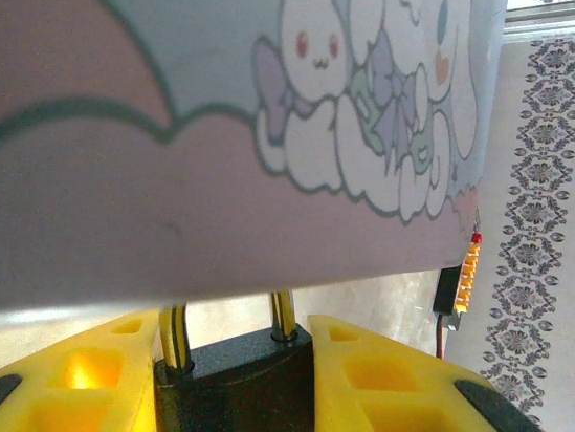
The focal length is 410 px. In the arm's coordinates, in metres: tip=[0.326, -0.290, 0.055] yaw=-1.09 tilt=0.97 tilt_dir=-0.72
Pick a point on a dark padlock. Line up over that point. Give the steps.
Dark padlock: at (229, 380)
Where the gripper would land: (236, 334)
Offset right in the image ≈ -0.019 m
Offset up in the image ≈ 0.003 m
Image right, in the arm's axes = (cos(yaw), sin(yaw)) = (cos(-1.09), sin(-1.09)) = (0.462, -0.887)
Image up, in the arm's axes = (-sin(yaw), cos(yaw)) = (0.887, 0.462)
Move = offset right × image right + offset up × image up = -0.019 × (0.462, -0.887) + 0.003 × (0.887, 0.462) = (-0.006, 0.018) m
New position = tip + move = (0.326, -0.290) + (-0.006, 0.018) = (0.320, -0.272) m
Distance to move = √((-0.006)² + 0.018²) = 0.019 m
Lined up already (within 0.02 m)? 0.019 < 0.02, so yes
